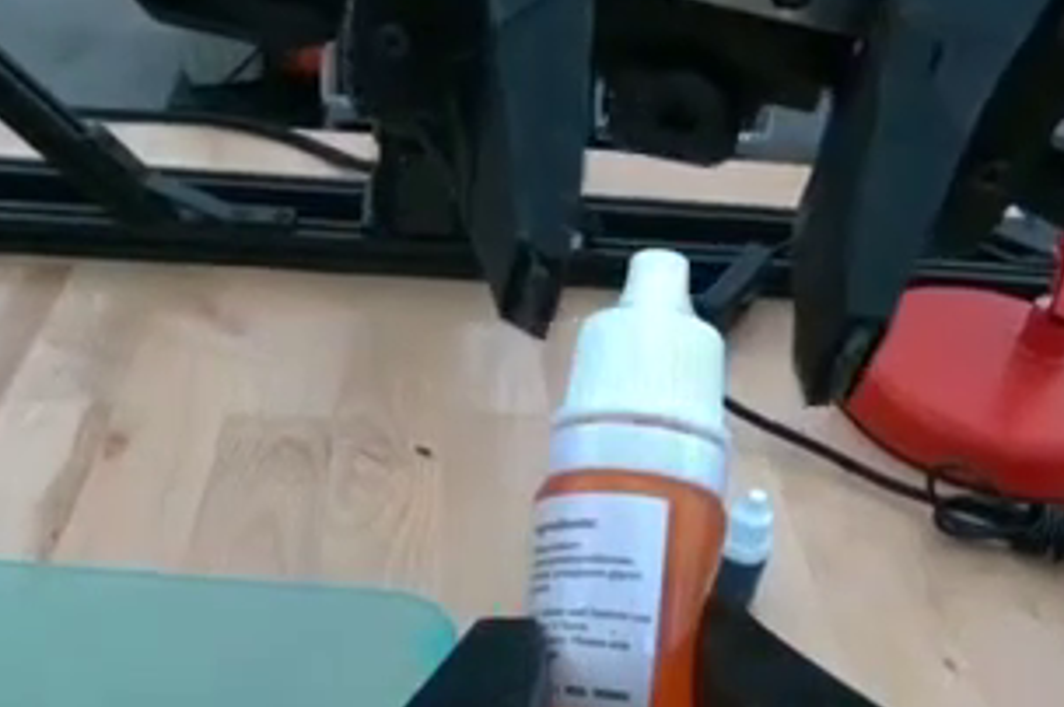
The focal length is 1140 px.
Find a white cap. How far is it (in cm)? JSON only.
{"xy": [652, 355], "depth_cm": 10.8}
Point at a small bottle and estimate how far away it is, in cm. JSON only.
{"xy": [628, 512], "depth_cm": 9.8}
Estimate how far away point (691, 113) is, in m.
0.177
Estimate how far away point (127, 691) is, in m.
0.328
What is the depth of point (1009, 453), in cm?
46.3
